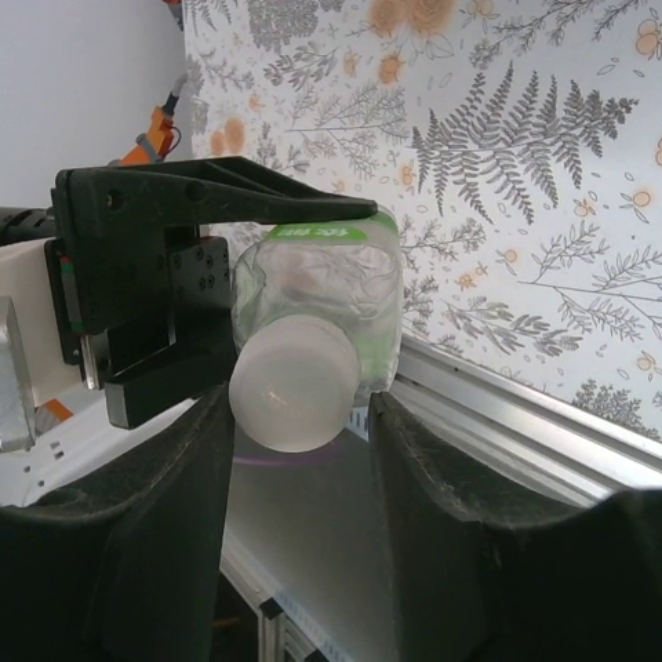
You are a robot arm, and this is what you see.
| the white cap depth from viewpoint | 13.5 centimeters. |
